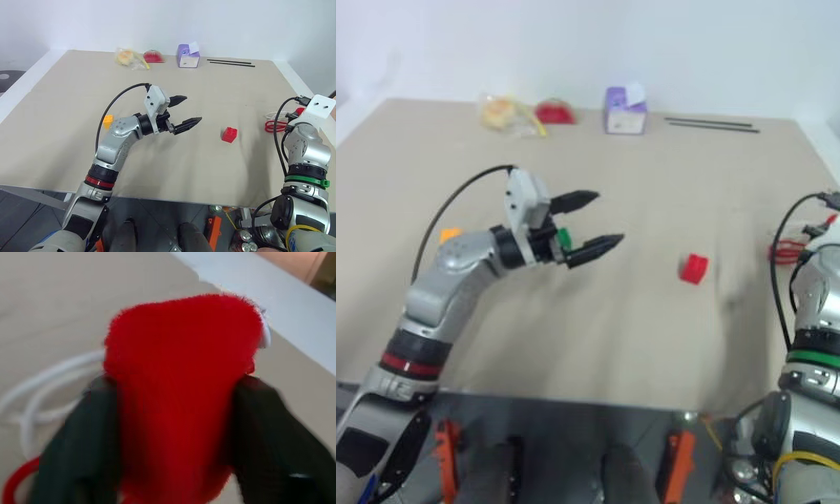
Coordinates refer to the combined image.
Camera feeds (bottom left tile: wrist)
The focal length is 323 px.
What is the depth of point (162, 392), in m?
0.07
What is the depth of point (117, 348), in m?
0.08
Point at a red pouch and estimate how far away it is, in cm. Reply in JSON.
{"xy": [178, 406], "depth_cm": 7.4}
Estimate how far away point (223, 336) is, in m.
0.08
